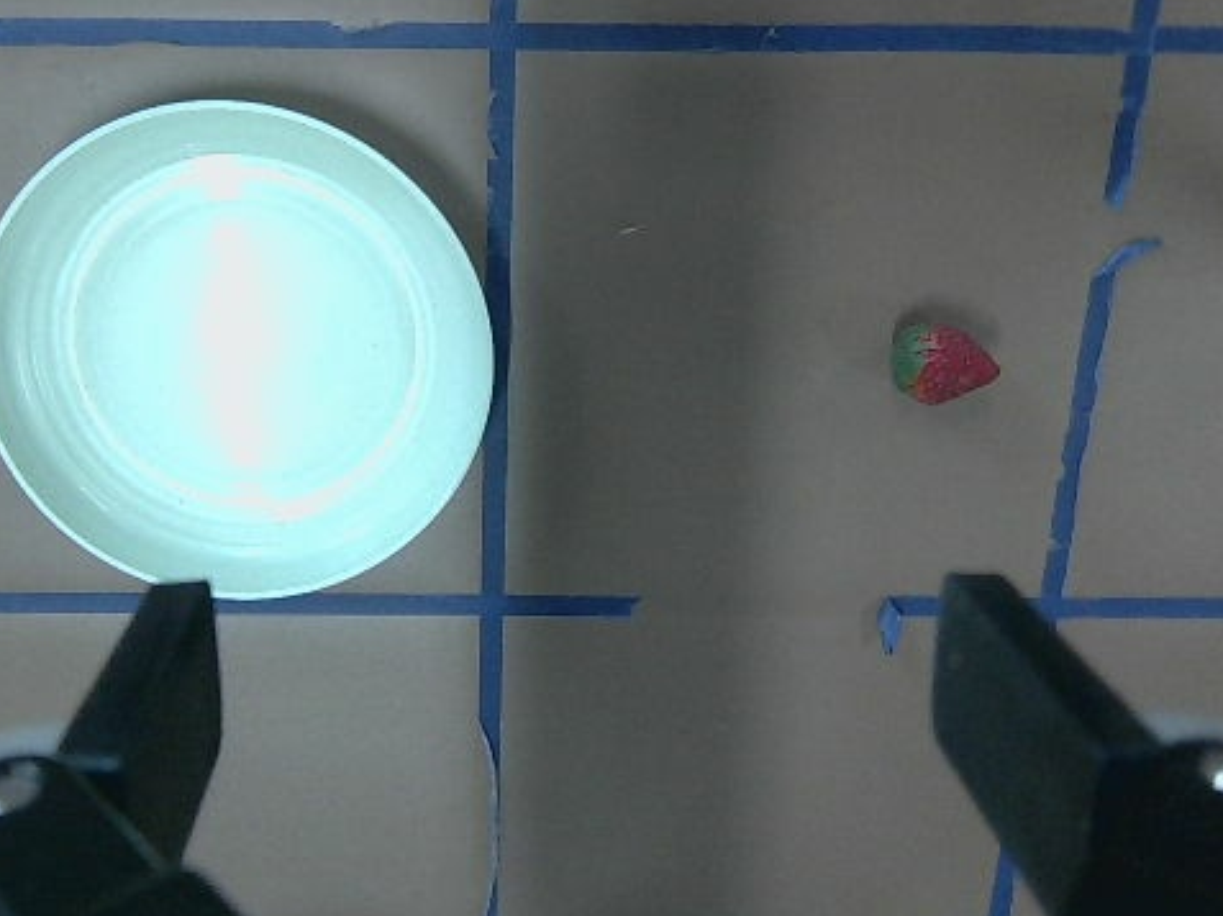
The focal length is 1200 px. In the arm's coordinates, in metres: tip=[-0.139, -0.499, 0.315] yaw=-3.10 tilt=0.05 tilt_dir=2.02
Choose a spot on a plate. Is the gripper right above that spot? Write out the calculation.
Plate: at (237, 360)
Where the gripper would land: (518, 216)
Gap right in the image ≈ -0.111 m
Gap up in the image ≈ -0.054 m
Image right, in the arm's axes = (cos(yaw), sin(yaw)) = (cos(-3.10), sin(-3.10)) = (-0.999, -0.042)
Image up, in the arm's axes = (-sin(yaw), cos(yaw)) = (0.042, -0.999)
Move = gap right * image right + gap up * image up = -0.111 * (-0.999, -0.042) + (-0.054) * (0.042, -0.999) = (0.109, 0.059) m
Goal = tip + move = (-0.139, -0.499) + (0.109, 0.059) = (-0.030, -0.440) m
Length of the move = sqrt(0.109^2 + 0.059^2) = 0.124 m
Lined up (within 0.02 m)? 0.124 >= 0.02, so no
